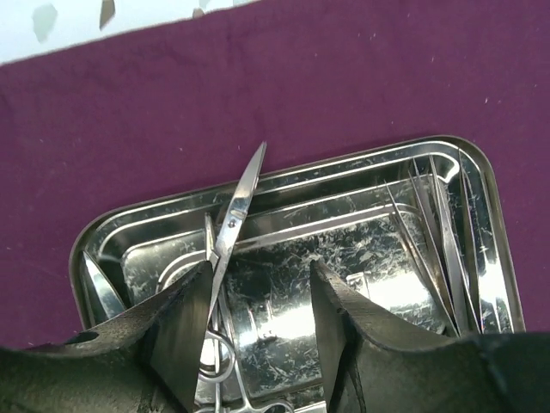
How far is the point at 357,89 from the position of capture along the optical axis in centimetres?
19.7

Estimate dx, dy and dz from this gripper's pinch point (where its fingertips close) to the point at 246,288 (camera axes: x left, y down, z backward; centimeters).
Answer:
(1.2, 2.1, -4.5)

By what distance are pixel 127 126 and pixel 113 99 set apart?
0.055ft

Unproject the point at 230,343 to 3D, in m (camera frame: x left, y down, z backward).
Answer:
(0.029, 0.077, -0.193)

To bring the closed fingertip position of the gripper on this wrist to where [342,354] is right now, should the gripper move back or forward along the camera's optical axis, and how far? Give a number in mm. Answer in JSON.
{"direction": "back", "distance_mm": 71}

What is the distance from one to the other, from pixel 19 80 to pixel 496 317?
0.306 m

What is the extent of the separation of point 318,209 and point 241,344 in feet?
0.296

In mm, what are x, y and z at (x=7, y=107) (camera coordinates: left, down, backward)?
(148, -55, -180)

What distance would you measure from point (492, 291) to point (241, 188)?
0.163m

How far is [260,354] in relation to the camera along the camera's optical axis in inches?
7.66

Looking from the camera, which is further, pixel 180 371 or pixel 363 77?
pixel 363 77

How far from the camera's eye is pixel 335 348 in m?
0.086

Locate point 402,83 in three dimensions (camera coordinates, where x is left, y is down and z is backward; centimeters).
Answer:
(-7.3, -7.6, -20.0)

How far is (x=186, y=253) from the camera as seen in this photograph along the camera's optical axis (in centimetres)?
19.0

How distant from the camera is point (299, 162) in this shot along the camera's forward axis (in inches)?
7.68

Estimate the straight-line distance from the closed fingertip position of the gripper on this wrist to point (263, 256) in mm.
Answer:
46

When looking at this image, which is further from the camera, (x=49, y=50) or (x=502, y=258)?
(x=502, y=258)

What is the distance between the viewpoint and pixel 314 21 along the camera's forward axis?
0.194 meters

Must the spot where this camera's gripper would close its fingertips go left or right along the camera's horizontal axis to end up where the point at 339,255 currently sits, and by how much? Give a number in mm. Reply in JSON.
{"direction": "right", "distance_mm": 43}

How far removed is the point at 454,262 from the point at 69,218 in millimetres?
225

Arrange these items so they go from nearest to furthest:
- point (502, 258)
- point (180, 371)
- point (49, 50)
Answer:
point (180, 371), point (49, 50), point (502, 258)

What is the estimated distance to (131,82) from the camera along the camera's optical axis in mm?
185

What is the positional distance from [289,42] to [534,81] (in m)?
0.155

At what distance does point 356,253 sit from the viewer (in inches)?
7.81

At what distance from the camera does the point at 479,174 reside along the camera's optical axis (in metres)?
0.201

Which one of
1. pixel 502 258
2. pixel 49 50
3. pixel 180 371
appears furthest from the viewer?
pixel 502 258
